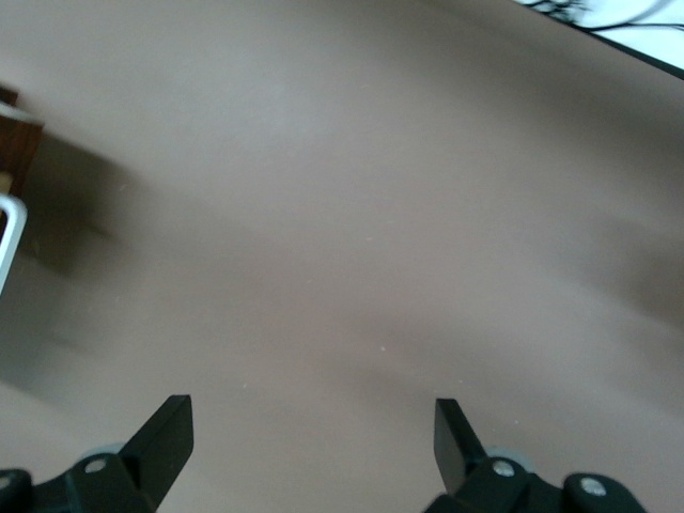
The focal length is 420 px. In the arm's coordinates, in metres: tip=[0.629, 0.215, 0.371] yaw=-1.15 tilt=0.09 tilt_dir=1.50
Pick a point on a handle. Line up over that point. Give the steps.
Handle: at (13, 207)
Spot straight below the gripper: (357, 283)
Error right in the picture: about -0.342 m
Error up in the picture: about 0.096 m
Picture right, in the arm's axes = (cos(yaw), sin(yaw)) = (cos(-1.15), sin(-1.15)) = (0.408, -0.913)
Picture up, in the arm's axes = (-sin(yaw), cos(yaw)) = (0.913, 0.408)
Move = error right * picture right + error up * picture up = -0.342 * (0.408, -0.913) + 0.096 * (0.913, 0.408) = (-0.052, 0.351) m
Target = tip + move = (0.629, 0.215) + (-0.052, 0.351) = (0.577, 0.566) m
Length of the move = sqrt((-0.052)^2 + 0.351^2) = 0.355 m
Lined up already (within 0.02 m)? 0.355 >= 0.02, so no
